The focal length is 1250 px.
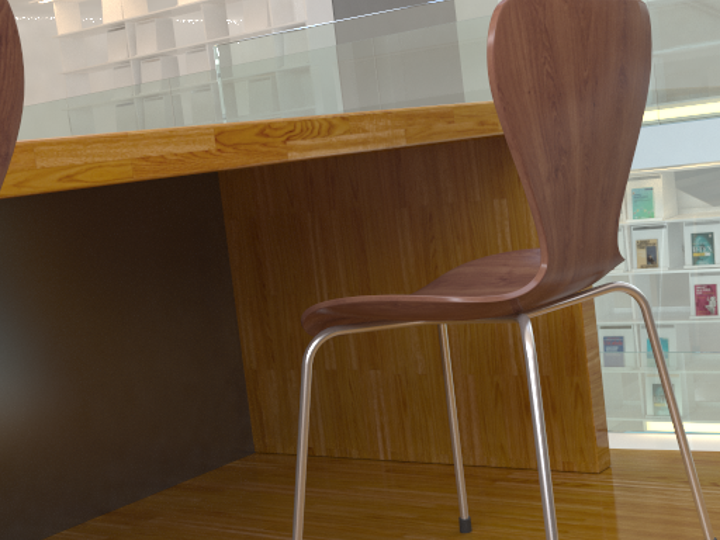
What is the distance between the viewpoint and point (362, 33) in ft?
7.44

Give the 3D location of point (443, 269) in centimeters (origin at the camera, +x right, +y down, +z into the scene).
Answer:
(14, 0, 213)

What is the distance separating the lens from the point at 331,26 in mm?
2300

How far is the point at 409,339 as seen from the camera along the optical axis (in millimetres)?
2188

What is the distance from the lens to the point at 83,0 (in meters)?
11.4

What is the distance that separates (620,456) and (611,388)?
4.5 inches

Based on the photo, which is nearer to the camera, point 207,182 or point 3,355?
point 3,355

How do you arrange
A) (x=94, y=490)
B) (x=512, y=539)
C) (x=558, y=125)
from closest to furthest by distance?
(x=558, y=125), (x=512, y=539), (x=94, y=490)

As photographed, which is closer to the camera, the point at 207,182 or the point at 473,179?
the point at 473,179

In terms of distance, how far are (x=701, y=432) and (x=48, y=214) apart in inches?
44.4

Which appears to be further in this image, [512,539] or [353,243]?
[353,243]

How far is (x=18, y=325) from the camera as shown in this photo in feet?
6.50

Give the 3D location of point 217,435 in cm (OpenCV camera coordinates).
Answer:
(-27, 31, 235)

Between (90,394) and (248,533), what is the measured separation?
396 mm

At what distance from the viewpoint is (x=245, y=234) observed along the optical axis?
93.3 inches

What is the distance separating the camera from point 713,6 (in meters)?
1.95

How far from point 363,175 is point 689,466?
0.85 m

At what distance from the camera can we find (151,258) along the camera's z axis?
7.32 ft

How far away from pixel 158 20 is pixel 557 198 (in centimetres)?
974

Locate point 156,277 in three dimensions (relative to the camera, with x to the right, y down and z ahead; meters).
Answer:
(-0.37, 0.01, 2.24)

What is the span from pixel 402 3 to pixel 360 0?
2.05 feet

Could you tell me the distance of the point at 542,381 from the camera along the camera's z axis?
6.73 ft

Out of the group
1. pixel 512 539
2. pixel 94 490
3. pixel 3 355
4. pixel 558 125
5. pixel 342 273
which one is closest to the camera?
pixel 558 125
